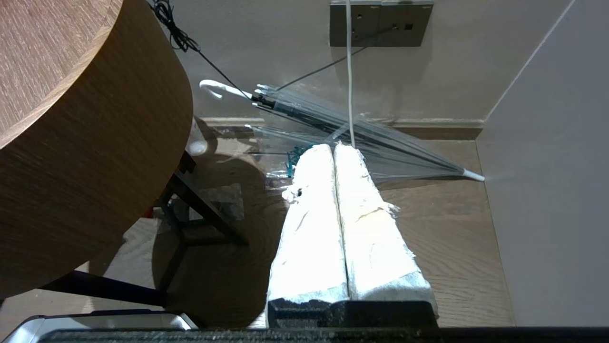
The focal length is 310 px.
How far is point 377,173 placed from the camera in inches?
30.91

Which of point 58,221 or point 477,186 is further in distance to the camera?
point 477,186

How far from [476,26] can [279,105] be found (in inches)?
16.28

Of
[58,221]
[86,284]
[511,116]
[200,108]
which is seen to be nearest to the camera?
[58,221]

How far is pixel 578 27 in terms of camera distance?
0.48 meters

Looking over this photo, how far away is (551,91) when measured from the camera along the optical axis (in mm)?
543

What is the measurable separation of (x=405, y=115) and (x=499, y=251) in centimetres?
40.2

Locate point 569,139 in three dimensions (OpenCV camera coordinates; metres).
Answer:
(0.438, -0.055, 0.497)

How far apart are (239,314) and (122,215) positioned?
50.8 centimetres

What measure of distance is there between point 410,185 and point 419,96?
223 mm

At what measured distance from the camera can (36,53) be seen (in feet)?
0.79

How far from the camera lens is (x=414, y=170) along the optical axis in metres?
0.79

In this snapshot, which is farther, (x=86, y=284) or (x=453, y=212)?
(x=453, y=212)

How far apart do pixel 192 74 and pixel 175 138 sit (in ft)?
1.30

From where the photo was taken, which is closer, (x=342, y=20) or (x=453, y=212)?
(x=342, y=20)

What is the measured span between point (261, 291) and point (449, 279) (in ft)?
1.45

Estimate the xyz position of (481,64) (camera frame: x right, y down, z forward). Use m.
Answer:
(0.367, -0.225, 0.630)

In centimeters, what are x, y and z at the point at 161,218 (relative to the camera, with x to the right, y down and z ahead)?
(-39.7, 12.6, 84.5)

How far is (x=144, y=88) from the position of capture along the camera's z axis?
28.7 centimetres

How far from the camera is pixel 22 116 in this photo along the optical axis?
0.688ft

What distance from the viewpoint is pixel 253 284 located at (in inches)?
29.53

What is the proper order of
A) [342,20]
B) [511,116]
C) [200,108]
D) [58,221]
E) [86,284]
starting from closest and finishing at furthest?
[58,221], [86,284], [342,20], [511,116], [200,108]

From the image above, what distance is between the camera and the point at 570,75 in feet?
1.63
